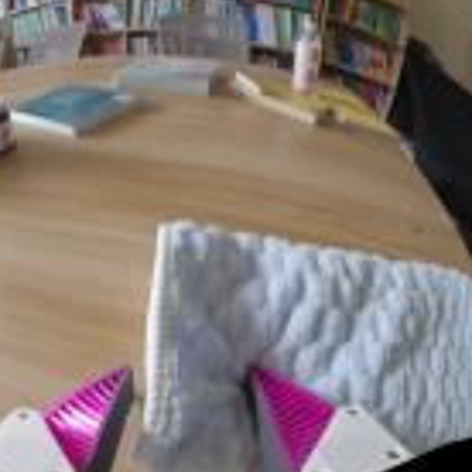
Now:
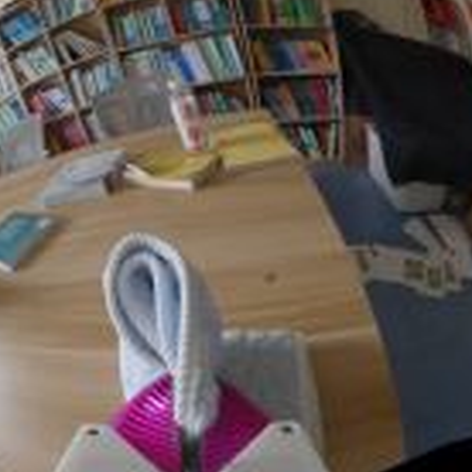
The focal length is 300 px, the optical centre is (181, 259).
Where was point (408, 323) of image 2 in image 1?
hidden
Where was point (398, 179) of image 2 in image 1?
hidden
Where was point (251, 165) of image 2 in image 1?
[361, 127]
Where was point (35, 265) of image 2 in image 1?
[113, 136]
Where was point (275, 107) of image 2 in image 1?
hidden
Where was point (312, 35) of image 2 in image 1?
[381, 47]
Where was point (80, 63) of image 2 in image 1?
out of view
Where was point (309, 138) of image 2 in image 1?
hidden
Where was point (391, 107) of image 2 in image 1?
[435, 137]
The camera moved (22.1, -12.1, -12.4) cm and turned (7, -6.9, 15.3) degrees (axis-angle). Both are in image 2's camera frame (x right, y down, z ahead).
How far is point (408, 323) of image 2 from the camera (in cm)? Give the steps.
Match in image 1: hidden, so can't triangulate
Estimated depth ≈ 94.4 cm
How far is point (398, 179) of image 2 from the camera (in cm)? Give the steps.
Match in image 1: hidden, so can't triangulate
Estimated depth ≈ 128.3 cm
